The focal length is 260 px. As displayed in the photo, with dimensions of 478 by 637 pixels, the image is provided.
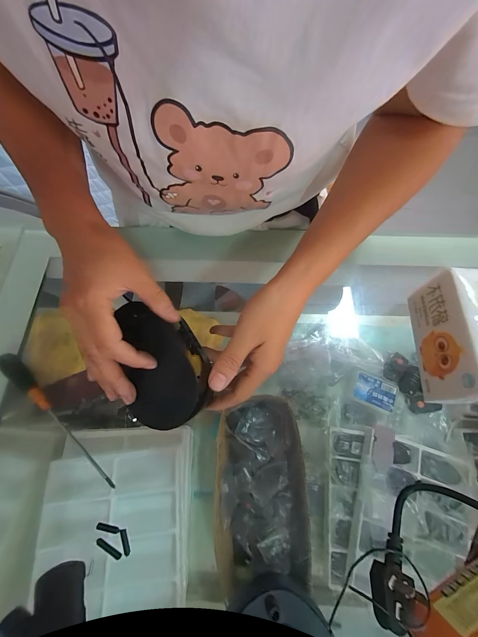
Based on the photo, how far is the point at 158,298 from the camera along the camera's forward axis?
0.22 m

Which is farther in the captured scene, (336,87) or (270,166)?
(270,166)

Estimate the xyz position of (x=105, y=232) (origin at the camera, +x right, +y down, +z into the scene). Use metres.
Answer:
(-0.112, -0.072, 0.216)

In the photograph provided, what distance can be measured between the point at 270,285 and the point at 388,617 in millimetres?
260

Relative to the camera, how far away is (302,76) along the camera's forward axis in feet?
0.44

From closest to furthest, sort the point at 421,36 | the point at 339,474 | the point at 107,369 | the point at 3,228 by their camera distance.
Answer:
the point at 421,36 → the point at 107,369 → the point at 339,474 → the point at 3,228

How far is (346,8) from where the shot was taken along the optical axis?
0.11m

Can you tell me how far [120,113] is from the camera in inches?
6.28

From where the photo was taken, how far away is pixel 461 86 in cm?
15.5

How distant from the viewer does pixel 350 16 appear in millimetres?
115

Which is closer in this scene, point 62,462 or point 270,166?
point 270,166

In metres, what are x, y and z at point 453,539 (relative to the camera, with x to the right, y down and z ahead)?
(0.338, 0.349, 0.409)

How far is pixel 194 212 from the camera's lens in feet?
0.85

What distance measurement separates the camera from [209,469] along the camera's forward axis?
507 mm

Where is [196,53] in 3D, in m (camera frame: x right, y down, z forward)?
(-0.022, -0.134, 0.131)

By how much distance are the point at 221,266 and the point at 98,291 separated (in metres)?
0.17

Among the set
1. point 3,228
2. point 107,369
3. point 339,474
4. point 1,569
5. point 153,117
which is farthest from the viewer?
point 3,228

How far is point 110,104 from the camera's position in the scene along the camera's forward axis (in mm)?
156

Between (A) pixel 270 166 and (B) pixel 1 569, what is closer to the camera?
(A) pixel 270 166

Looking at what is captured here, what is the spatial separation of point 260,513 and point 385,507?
206 millimetres

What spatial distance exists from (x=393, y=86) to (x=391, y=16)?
0.03m

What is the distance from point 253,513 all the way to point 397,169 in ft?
1.73

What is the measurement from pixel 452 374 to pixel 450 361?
1.1 centimetres
